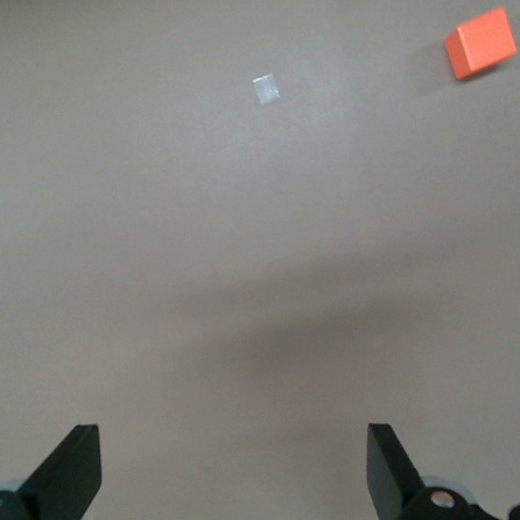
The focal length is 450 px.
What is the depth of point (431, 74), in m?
0.524
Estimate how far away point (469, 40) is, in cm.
47.2
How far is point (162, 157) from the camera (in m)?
0.566
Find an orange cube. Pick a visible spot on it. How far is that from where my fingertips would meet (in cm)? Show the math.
Where the fingertips would meet: at (235, 433), depth ≈ 16.4 cm
Orange cube: at (482, 42), depth ≈ 47.1 cm
Forward = object depth - fingertip depth = 47.1 - 16.4 = 30.7 cm
Right of the fingertips ≈ 24.0 cm
Down from the fingertips ≈ -29.4 cm
Total distance = √(forward² + right² + down²) = √(30.7² + 24.0² + (-29.4)²) = 48.8 cm
